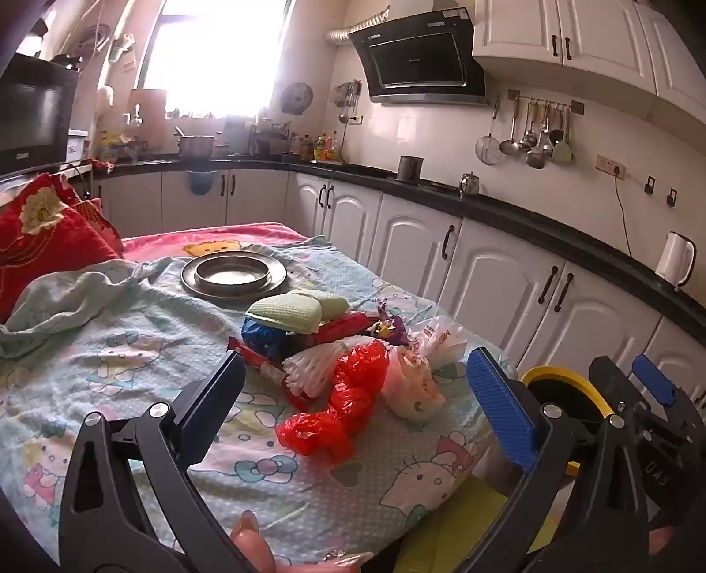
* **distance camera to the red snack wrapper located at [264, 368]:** 26 centimeters.
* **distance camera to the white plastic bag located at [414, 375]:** 26 centimeters.
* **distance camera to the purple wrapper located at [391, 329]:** 34 centimeters.
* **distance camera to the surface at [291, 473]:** 18 centimeters.
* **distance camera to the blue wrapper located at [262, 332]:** 30 centimeters.
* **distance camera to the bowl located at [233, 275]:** 47 centimeters.
